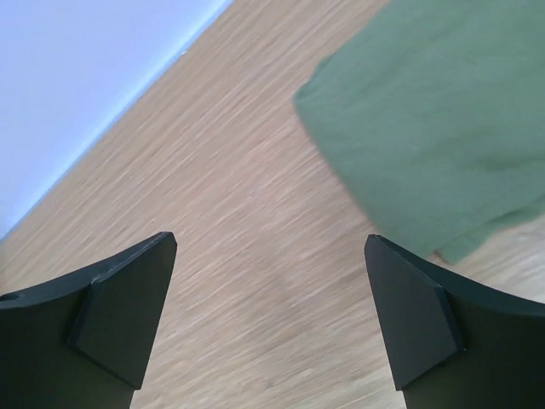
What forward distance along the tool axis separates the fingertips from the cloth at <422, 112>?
136 mm.
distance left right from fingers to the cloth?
Right: 117 mm.
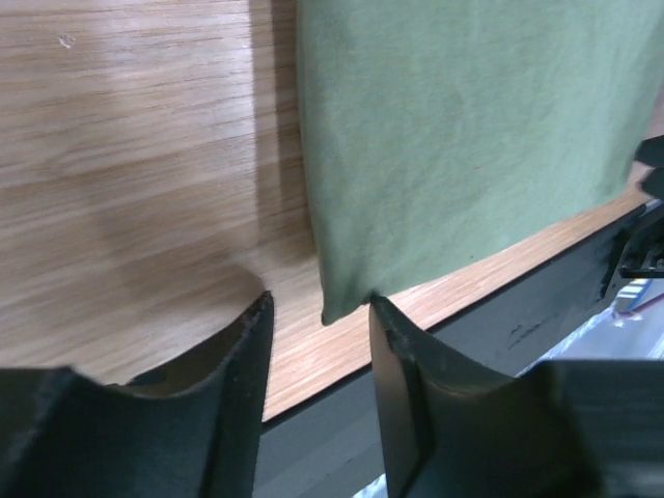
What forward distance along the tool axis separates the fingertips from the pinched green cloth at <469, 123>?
66 mm.
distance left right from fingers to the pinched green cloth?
Right: 60 mm.
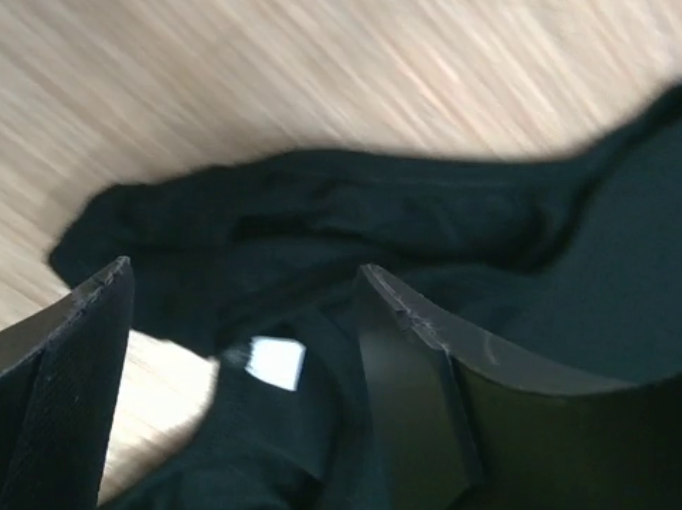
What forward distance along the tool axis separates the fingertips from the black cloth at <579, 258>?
65 mm.
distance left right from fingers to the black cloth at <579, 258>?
Right: 154 mm.
